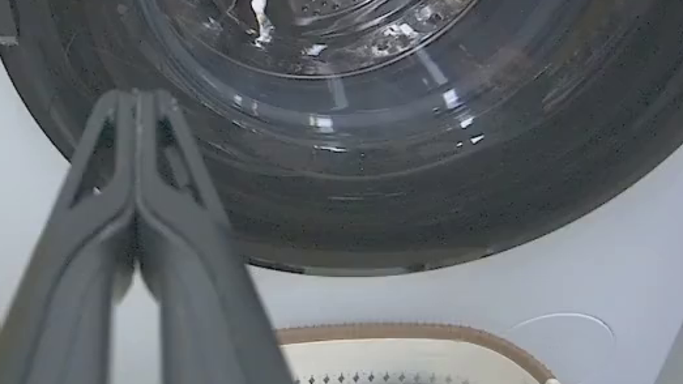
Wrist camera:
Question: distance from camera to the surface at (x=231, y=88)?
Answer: The camera is 48.7cm from the surface at (x=231, y=88).

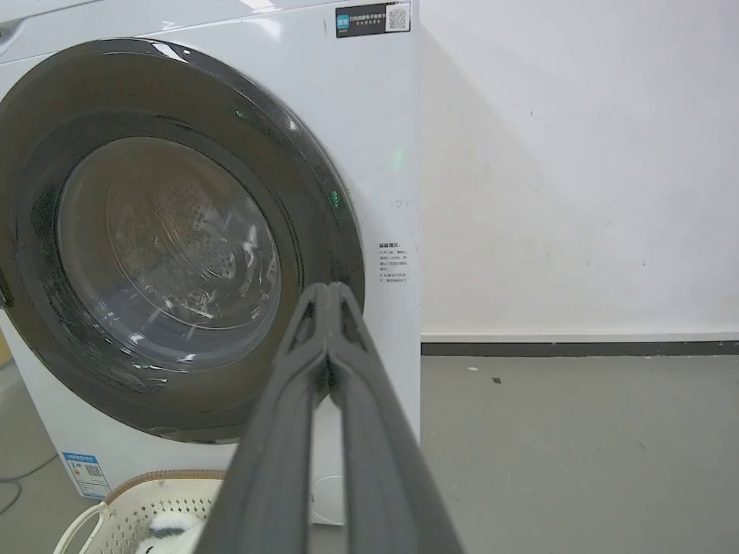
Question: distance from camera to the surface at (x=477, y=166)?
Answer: The camera is 88.2cm from the surface at (x=477, y=166).

